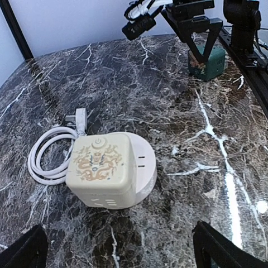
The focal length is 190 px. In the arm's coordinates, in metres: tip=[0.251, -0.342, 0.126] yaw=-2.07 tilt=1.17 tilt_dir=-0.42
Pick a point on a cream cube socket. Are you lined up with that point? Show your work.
Cream cube socket: pixel (99, 167)
Going straight down, the gripper lands at: (141, 257)
Error right in the picture ≈ -0.024 m
Error up in the picture ≈ 0.067 m
Picture right, in the arm's axes = (cos(yaw), sin(yaw)) = (cos(-2.07), sin(-2.07)) = (-0.479, -0.878)
Picture up, in the arm's axes = (-sin(yaw), cos(yaw)) = (0.878, -0.479)
Move = error right × picture right + error up × picture up = -0.024 × (-0.479, -0.878) + 0.067 × (0.878, -0.479) = (0.070, -0.011) m
New position = tip + move = (0.251, -0.342) + (0.070, -0.011) = (0.321, -0.353) m
Distance to move = √(0.070² + (-0.011)²) = 0.071 m
Lined up (within 0.02 m)? 0.071 ≥ 0.02, so no
